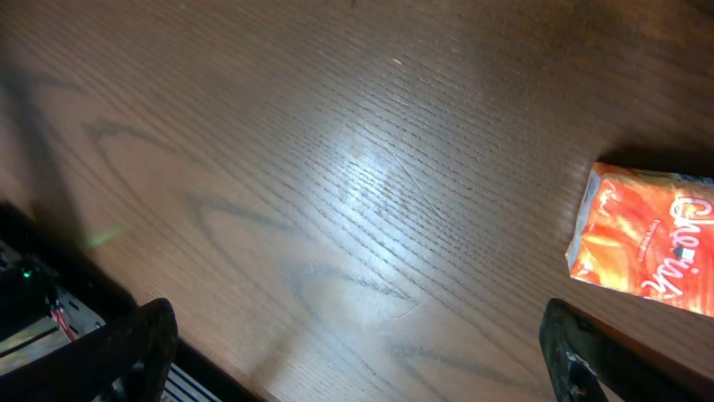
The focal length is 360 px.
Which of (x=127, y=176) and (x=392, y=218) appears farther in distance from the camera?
(x=127, y=176)

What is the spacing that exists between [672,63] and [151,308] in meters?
0.21

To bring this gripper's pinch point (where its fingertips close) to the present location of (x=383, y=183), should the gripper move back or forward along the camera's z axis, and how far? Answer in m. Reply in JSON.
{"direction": "forward", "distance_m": 0.121}

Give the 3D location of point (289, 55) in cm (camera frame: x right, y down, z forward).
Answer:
(-3.7, -8.3, 21.0)

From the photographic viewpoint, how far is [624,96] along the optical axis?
156 millimetres

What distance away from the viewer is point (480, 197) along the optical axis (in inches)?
7.73

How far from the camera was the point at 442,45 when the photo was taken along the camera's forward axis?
0.581 ft

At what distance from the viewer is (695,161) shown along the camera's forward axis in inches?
6.09

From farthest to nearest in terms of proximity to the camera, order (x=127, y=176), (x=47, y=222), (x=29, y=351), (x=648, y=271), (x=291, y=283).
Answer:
1. (x=47, y=222)
2. (x=29, y=351)
3. (x=127, y=176)
4. (x=291, y=283)
5. (x=648, y=271)

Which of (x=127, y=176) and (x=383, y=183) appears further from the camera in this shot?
(x=127, y=176)

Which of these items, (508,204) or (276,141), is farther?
(276,141)

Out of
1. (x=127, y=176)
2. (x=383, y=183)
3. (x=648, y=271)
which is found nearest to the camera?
(x=648, y=271)

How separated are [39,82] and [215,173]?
0.19 meters

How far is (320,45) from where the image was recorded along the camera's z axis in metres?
0.20

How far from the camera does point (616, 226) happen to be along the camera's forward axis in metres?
0.15

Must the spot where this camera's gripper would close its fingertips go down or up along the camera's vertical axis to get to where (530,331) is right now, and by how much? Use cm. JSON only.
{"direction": "down", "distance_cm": 4.3}

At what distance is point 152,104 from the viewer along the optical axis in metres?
0.27

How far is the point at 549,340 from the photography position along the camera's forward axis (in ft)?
0.29

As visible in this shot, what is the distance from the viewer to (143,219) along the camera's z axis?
31.7 centimetres

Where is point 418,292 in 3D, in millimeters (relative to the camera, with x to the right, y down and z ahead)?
(42, 60, 233)

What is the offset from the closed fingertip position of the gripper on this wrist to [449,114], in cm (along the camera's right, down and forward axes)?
(5.0, -7.9, 9.3)

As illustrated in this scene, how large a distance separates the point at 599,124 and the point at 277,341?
0.27 m

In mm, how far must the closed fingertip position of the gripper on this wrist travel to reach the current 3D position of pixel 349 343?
193

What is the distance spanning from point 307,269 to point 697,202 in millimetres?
213

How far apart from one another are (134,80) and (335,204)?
0.18 m

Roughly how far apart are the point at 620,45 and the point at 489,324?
0.16 meters

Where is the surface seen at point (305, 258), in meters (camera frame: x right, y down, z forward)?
(-0.035, 0.043, 0.260)
